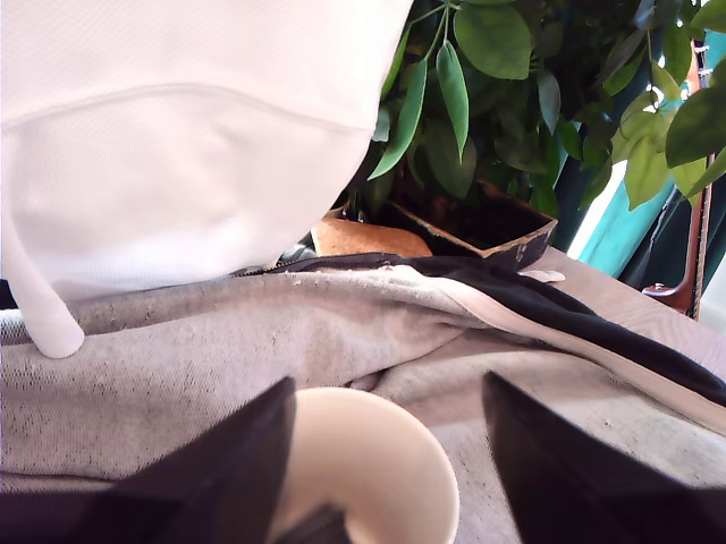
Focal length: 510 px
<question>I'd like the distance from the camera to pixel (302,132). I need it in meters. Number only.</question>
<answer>0.239</answer>
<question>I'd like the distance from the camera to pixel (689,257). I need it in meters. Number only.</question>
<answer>0.827</answer>
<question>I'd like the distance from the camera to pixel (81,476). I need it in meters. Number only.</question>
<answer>0.231</answer>
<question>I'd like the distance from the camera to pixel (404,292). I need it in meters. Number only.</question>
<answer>0.305</answer>
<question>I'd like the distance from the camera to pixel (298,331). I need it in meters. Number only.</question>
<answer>0.286</answer>
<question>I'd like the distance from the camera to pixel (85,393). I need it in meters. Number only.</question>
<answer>0.228</answer>
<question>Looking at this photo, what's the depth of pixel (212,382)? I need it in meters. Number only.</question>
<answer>0.242</answer>
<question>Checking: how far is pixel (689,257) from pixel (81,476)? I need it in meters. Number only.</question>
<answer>0.885</answer>
